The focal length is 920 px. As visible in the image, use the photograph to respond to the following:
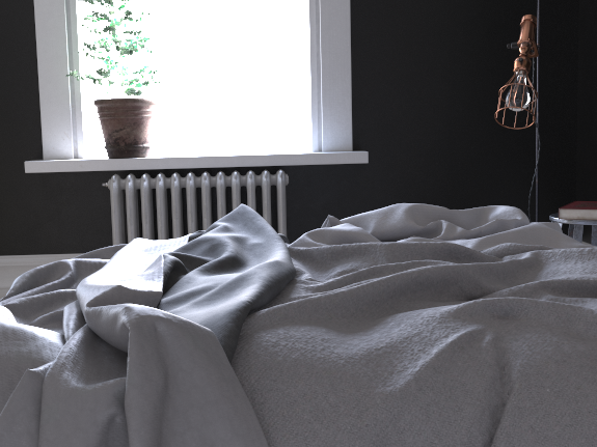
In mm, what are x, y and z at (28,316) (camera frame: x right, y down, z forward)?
(-611, 211, 2057)

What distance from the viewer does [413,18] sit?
559 cm

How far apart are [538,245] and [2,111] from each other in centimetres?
389

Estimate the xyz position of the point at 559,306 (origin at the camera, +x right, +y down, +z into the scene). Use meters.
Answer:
(0.51, 0.16, 1.83)

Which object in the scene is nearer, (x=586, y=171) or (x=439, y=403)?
(x=439, y=403)

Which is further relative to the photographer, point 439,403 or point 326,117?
point 326,117

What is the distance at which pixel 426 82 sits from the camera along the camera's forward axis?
5.64m

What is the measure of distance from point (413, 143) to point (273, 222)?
984 mm

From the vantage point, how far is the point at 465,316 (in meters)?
1.84

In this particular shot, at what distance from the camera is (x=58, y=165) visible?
5284mm

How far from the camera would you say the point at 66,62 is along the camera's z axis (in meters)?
5.38

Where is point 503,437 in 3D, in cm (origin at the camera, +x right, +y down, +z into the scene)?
(35, 36, 157)

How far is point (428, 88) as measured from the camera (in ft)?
18.5

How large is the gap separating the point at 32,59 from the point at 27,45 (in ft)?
0.30

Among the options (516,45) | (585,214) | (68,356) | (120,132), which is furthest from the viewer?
(120,132)

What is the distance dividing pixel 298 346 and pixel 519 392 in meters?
0.40

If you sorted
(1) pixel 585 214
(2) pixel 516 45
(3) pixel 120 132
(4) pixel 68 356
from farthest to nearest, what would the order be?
(3) pixel 120 132 → (2) pixel 516 45 → (1) pixel 585 214 → (4) pixel 68 356

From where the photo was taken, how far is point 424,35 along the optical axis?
5.61 meters

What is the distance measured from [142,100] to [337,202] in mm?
1344

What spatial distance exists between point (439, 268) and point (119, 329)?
864mm

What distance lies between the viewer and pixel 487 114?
568cm

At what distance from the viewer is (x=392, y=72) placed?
5.62m

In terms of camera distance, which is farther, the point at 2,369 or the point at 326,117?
the point at 326,117
